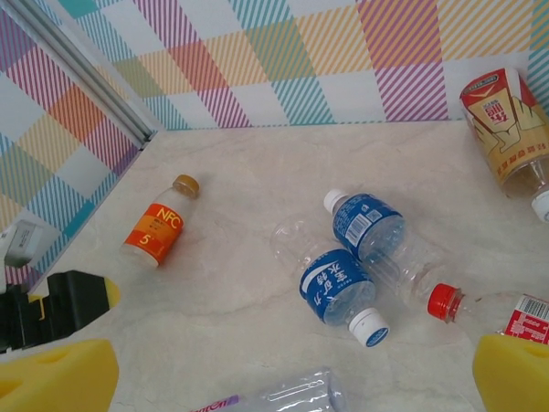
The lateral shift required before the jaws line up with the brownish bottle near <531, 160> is 22.0cm right.
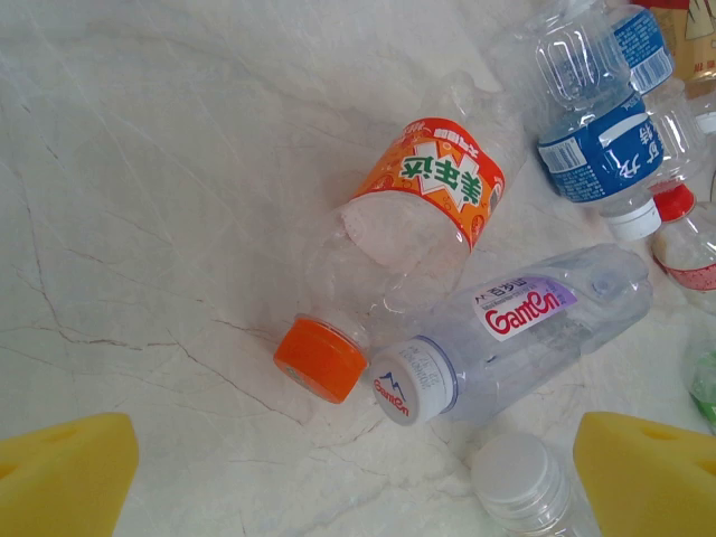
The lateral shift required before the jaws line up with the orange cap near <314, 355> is 1.3cm left.
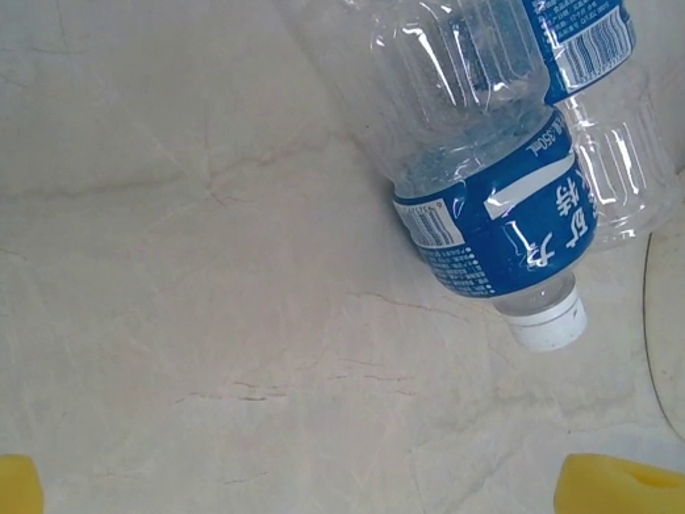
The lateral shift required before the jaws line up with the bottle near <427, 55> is 3.9cm right.
